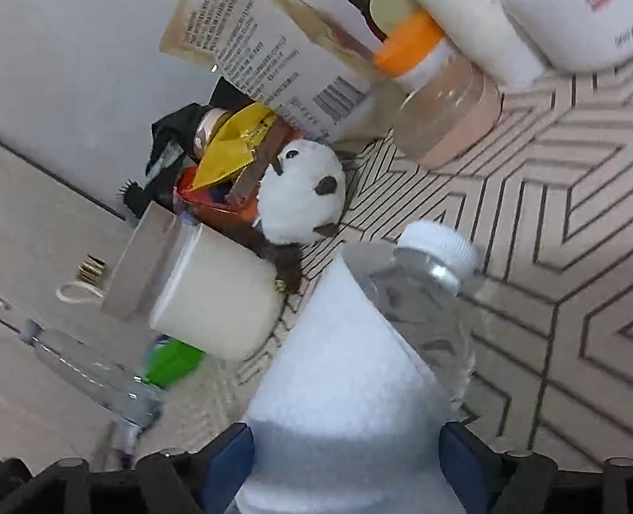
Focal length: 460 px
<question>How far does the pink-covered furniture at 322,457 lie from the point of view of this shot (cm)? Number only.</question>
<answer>not in this picture</answer>
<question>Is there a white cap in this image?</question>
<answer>yes</answer>
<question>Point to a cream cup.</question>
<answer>219,301</answer>
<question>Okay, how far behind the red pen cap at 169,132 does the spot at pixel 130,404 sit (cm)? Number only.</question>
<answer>no red pen cap in this image</answer>
